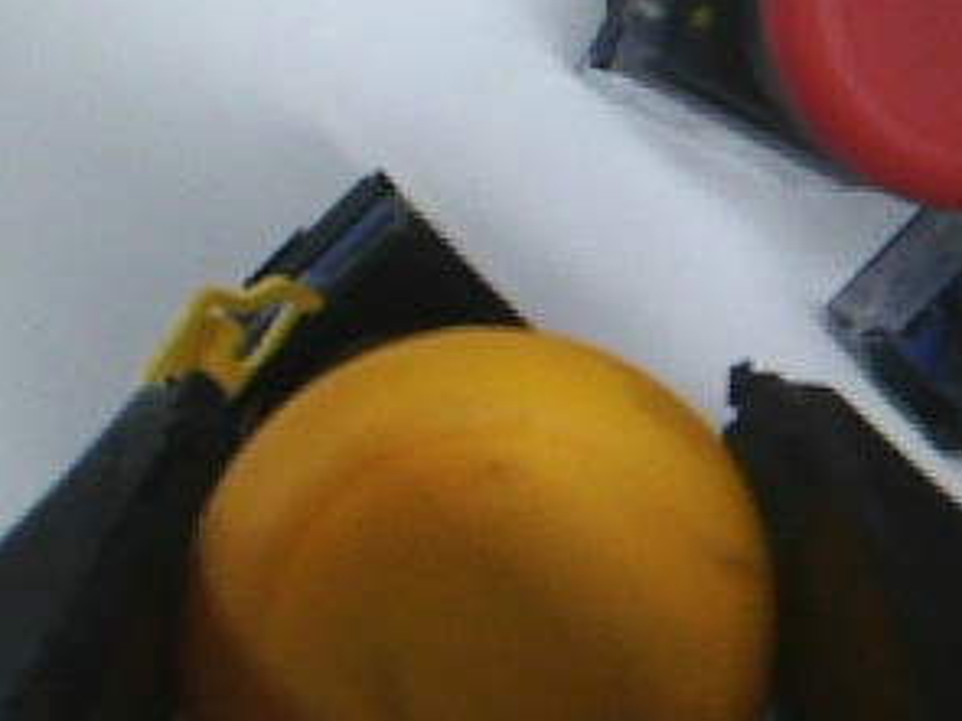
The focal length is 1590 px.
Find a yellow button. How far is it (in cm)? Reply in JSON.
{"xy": [477, 621], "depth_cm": 10.0}
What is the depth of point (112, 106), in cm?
20.3
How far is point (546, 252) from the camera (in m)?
0.211
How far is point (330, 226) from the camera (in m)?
0.154
